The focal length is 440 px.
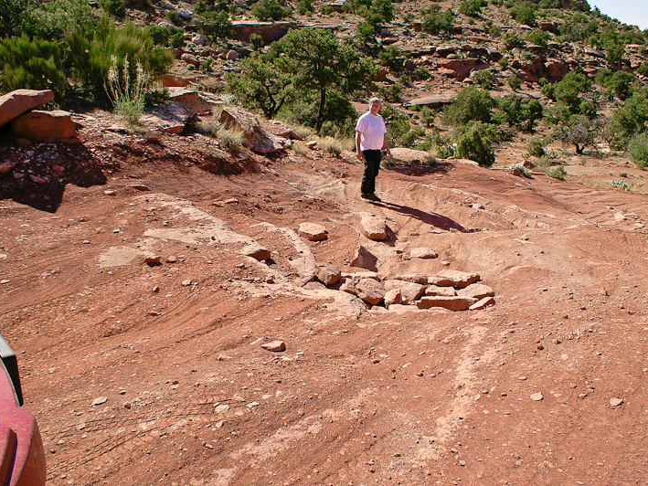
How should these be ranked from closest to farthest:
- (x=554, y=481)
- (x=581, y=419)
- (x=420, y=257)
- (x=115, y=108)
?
(x=554, y=481) < (x=581, y=419) < (x=420, y=257) < (x=115, y=108)

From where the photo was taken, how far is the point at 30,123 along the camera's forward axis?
5.83 m

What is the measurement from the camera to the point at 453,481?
1.98 metres

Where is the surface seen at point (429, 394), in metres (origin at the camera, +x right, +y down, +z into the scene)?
(0.66, 0.94, 2.72)

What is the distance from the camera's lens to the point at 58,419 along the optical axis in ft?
7.62

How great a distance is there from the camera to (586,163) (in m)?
17.8

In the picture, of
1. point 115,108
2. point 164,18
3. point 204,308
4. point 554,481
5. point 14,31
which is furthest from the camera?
point 164,18

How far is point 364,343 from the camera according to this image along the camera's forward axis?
341cm

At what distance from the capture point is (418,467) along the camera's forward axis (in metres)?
2.10

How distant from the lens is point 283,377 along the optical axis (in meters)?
2.84

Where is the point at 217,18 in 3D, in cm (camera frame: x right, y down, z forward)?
(-925, -1943, 3813)

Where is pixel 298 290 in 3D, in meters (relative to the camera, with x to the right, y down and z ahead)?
(-0.25, 0.45, 4.22)

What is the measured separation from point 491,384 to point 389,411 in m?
0.69

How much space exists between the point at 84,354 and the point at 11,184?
3.28 metres

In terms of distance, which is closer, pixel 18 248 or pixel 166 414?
pixel 166 414

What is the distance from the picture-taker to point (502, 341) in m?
3.21

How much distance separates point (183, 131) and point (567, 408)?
746cm

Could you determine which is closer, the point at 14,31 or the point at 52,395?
the point at 52,395

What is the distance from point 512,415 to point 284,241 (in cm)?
337

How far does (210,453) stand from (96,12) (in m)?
38.1

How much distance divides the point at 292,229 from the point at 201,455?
3789 mm

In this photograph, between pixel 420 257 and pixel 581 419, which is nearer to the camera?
pixel 581 419

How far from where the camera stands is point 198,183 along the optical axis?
6.65 m
